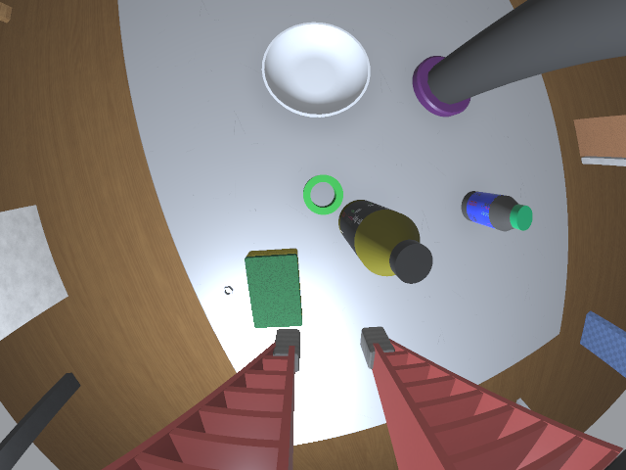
Question: What depth does the camera see the spot at pixel [259, 115] at?
1: 22.2 inches
2: 12.9 inches
Answer: 2: 12.9 inches

Question: Which is at less depth: the spot at pixel [539, 384] or the sponge at [274, 288]?
1: the spot at pixel [539, 384]
2: the sponge at [274, 288]
Answer: 2: the sponge at [274, 288]

Question: Give me the depth of the bottle at [385, 241].
1: 5.5 inches
2: 8.3 inches
Answer: 2: 8.3 inches

Question: Who's closer to the camera, the nut at [229, 288] or the bowl at [316, 70]?
1: the bowl
2: the nut
Answer: 1: the bowl

